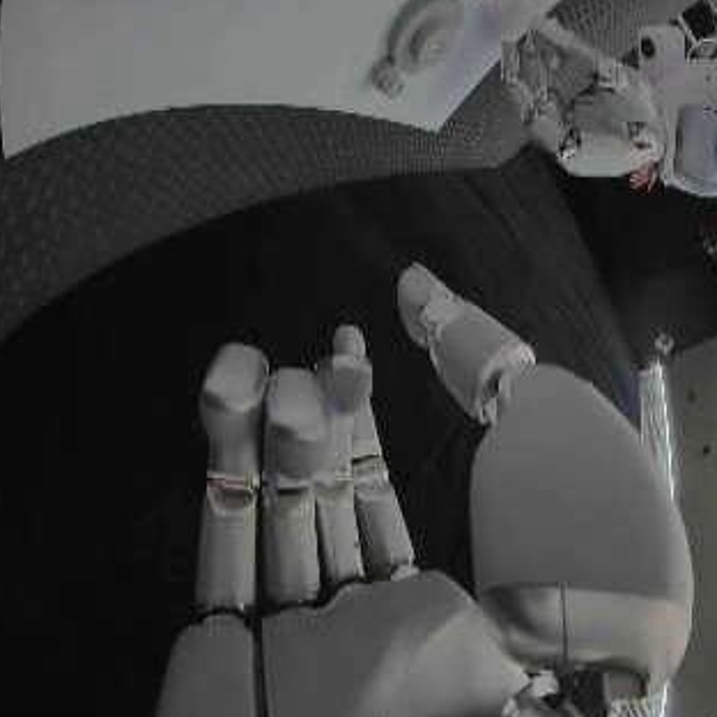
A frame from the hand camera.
I want to know how far the surface at 244,132 is from the camera.
=> ~18.0 cm
How far into the scene is the surface at 375,102, counting from the camera?
=> ~22.9 cm
The surface at 341,118 — depth?
=> ~23.0 cm
Tell me how much more distant the surface at 355,122 is than the surface at 394,54.
=> ~6.8 cm
Compute the norm of the vector from the surface at 244,132 to the surface at 389,47.
=> ~10.6 cm
I'm trying to figure out how much farther back the surface at 359,109 is than the surface at 389,47. Any idea?
=> ~4.9 cm
Distance between the surface at 341,118 and the surface at 355,122 please
=> ~2.0 cm
